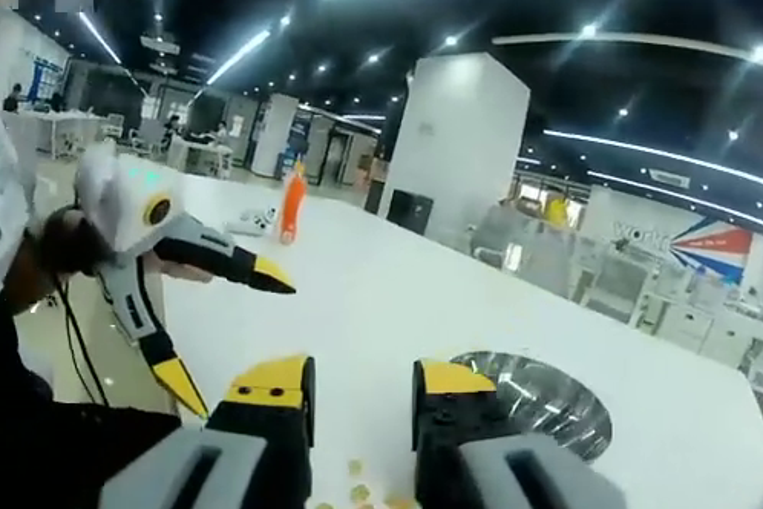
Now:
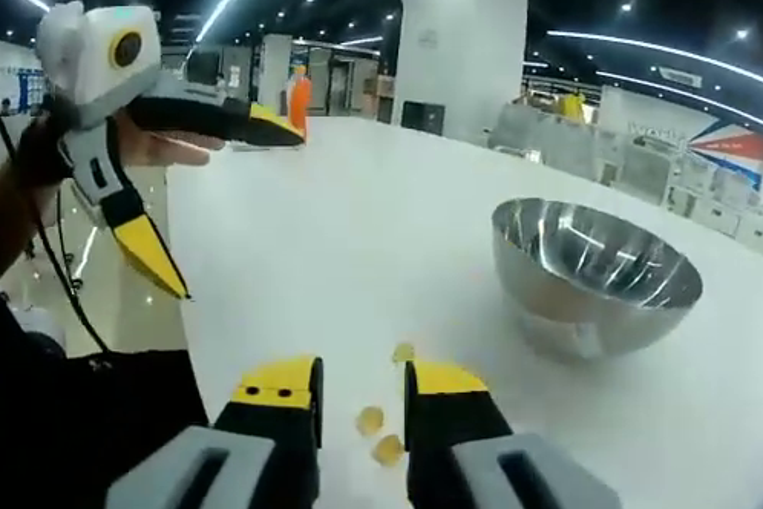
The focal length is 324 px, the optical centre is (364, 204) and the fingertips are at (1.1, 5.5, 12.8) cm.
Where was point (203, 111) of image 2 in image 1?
[214, 257]
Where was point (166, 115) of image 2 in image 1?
[183, 255]
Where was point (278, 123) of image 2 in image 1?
[276, 277]
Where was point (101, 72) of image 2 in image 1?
[136, 228]
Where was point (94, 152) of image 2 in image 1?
[128, 289]
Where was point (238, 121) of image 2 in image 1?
[243, 270]
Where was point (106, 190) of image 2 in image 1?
[143, 331]
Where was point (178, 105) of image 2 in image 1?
[195, 249]
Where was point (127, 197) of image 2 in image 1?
[161, 338]
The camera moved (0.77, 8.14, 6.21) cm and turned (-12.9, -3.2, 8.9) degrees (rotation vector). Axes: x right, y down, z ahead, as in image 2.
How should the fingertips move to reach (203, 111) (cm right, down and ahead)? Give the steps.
In image 1: (214, 257)
Lens distortion: too large to triangulate
Depth ≈ 21.5 cm
Right of the camera ≈ -12.2 cm
Down from the camera ≈ -7.0 cm
From the fingertips = (right, down, depth) − fingertips = (-12.2, -7.0, 21.5) − (1.1, 5.5, 12.8) = (-13.3, -12.5, 8.7) cm
Is that point where the fingertips would close? no
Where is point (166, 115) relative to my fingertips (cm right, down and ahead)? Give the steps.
In image 1: (183, 255)
Lens distortion: too large to triangulate
Depth ≈ 20.5 cm
Right of the camera ≈ -15.0 cm
Down from the camera ≈ -6.7 cm
From the fingertips = (right, down, depth) − fingertips = (-15.0, -6.7, 20.5) − (1.1, 5.5, 12.8) = (-16.1, -12.2, 7.7) cm
Is that point where the fingertips would close? no
